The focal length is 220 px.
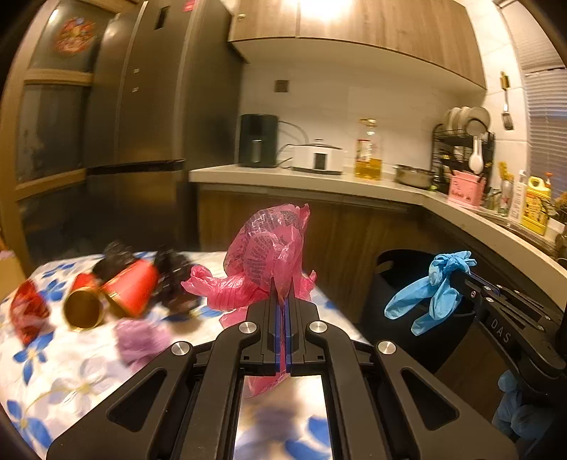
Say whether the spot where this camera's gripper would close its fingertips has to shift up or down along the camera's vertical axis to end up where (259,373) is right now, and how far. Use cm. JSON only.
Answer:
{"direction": "down", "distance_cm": 1.7}

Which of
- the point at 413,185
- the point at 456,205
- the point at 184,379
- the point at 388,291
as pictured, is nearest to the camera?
the point at 184,379

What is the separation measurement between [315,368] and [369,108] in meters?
1.48

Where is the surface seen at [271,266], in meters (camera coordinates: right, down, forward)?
(-0.006, 0.019, 0.118)

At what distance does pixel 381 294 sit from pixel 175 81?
943 millimetres

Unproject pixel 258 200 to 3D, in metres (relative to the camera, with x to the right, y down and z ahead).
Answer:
(-0.096, -0.126, 0.887)

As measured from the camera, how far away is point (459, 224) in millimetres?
488

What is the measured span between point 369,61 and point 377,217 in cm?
98.4

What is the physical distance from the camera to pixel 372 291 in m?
0.32

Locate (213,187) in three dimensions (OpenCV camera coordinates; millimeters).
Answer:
(-294, -192, 895)

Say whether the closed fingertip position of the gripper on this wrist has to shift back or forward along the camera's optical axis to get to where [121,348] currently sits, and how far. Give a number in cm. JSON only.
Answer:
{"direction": "forward", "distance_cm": 3.8}

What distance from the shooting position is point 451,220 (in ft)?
1.75

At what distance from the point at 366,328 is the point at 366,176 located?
95.4 cm

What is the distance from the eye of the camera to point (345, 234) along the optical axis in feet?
2.88

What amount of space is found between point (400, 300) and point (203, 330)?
0.24 m

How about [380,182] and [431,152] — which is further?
[431,152]

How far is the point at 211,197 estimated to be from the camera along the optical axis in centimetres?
91.4

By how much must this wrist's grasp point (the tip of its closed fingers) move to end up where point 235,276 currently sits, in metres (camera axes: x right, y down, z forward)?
(-0.029, -0.007, 0.002)

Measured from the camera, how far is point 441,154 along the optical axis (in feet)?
3.57

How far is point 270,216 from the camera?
137 mm

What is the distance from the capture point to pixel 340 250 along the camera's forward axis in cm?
90.3

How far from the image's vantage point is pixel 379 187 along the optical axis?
2.547ft

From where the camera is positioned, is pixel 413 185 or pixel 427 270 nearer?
pixel 427 270

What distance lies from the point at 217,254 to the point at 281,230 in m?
0.44

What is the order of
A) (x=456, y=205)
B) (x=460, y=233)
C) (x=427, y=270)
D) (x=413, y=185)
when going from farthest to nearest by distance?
1. (x=413, y=185)
2. (x=456, y=205)
3. (x=460, y=233)
4. (x=427, y=270)

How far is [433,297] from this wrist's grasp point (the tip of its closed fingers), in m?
0.13

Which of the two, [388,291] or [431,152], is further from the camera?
[431,152]
